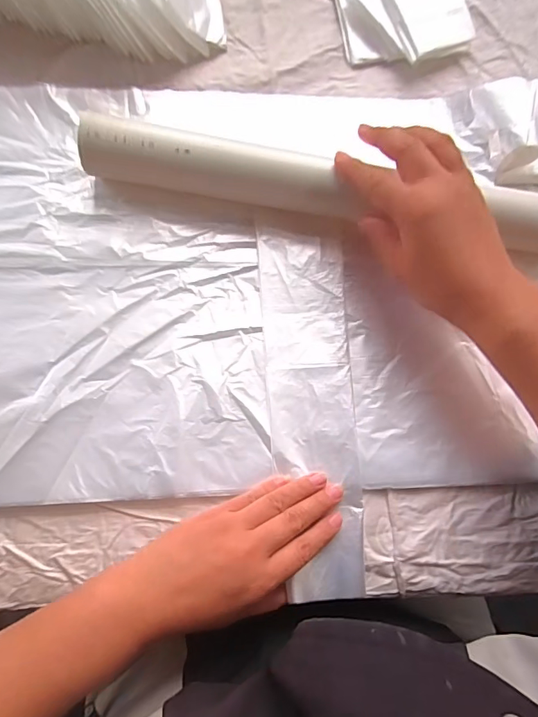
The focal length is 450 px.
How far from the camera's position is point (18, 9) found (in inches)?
15.18

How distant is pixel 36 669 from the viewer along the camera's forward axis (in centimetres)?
21.8

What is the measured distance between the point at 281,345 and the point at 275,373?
21 millimetres

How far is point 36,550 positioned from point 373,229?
32.0 centimetres

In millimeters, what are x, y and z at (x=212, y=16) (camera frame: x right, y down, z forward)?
(-44, -271, 408)

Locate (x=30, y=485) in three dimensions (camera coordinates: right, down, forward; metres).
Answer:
(-0.159, 0.086, 0.300)

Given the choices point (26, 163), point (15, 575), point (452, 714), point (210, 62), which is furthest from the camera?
point (210, 62)

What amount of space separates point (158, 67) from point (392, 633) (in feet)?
1.424

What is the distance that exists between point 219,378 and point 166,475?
77 millimetres

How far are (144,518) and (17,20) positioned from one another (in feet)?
1.309

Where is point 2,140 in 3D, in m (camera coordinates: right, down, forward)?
(-0.193, -0.155, 0.361)

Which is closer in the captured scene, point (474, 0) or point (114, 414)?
point (114, 414)

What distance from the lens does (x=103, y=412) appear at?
320 mm

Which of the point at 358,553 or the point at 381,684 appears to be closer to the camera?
the point at 381,684

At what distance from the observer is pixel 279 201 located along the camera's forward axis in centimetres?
34.1

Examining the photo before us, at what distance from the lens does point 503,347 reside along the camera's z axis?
0.275 m

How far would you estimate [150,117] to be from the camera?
378 millimetres

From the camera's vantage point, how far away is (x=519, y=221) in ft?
1.166

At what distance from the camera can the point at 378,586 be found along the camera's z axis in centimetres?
30.7

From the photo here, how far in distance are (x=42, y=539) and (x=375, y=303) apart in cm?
29.3

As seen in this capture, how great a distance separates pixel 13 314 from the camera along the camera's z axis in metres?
0.334

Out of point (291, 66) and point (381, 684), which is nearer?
point (381, 684)

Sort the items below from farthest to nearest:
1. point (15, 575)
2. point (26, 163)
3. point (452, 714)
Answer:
point (26, 163), point (15, 575), point (452, 714)
